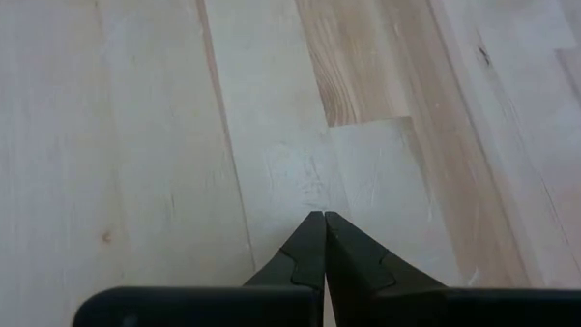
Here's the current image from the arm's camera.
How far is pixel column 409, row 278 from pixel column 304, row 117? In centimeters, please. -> 9.1
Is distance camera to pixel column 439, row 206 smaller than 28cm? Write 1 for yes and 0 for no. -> 1
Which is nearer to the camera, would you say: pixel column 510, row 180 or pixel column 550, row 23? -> pixel column 510, row 180
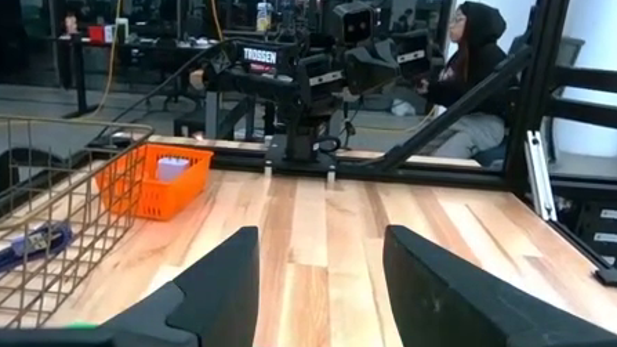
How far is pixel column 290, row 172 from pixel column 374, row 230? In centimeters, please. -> 22.6
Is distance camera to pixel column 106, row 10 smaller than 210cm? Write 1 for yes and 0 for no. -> 0
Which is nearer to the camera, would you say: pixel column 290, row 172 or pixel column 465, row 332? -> pixel column 465, row 332
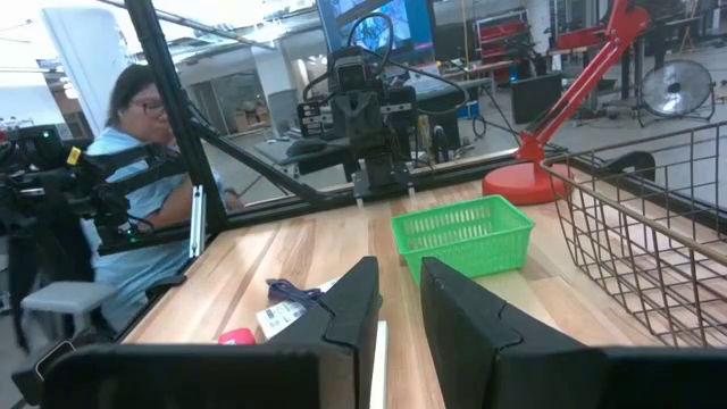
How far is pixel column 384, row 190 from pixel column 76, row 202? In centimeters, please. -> 64.3
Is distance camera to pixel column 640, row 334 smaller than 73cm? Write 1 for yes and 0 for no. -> 1
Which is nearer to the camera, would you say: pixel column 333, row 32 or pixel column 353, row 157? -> pixel column 353, row 157
